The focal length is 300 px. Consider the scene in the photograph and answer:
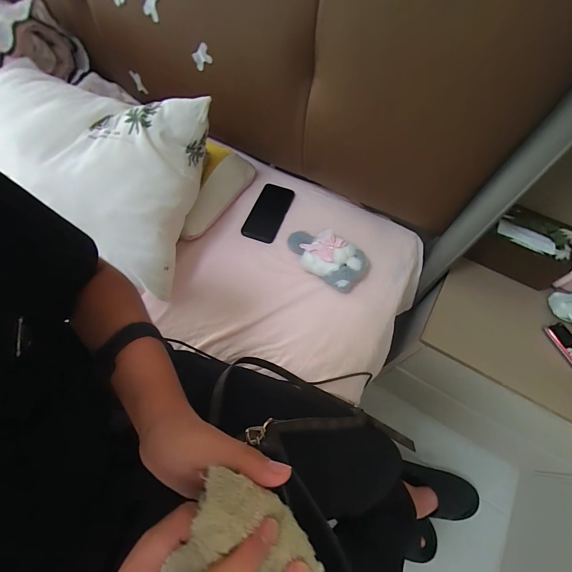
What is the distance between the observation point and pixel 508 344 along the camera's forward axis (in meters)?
0.718

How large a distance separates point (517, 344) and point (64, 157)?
1001mm

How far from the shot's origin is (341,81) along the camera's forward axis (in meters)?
0.464

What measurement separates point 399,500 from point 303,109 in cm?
102.7

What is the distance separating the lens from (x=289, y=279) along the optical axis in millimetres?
653

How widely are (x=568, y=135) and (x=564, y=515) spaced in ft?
2.987

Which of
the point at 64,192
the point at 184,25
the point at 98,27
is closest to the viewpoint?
the point at 64,192

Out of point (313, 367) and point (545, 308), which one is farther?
point (545, 308)

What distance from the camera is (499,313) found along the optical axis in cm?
73.2

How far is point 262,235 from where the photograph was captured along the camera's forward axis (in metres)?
0.694

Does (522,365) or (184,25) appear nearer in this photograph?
(184,25)

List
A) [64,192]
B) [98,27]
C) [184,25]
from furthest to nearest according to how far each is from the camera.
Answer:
[98,27]
[184,25]
[64,192]

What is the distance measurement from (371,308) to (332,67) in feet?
1.386

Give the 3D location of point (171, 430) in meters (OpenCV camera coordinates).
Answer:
(-0.082, 0.104, 0.219)

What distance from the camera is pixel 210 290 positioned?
638 mm

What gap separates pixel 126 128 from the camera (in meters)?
0.517

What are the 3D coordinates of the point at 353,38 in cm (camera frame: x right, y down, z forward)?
(7.6, -27.8, 34.1)

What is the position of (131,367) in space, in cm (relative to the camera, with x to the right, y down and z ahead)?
(-15.0, 7.9, 29.6)

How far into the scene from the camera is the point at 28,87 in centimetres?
55.3

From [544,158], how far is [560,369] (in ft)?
1.555

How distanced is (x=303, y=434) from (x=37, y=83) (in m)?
0.790

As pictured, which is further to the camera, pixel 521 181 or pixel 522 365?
pixel 522 365

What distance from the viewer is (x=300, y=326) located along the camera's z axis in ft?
1.993
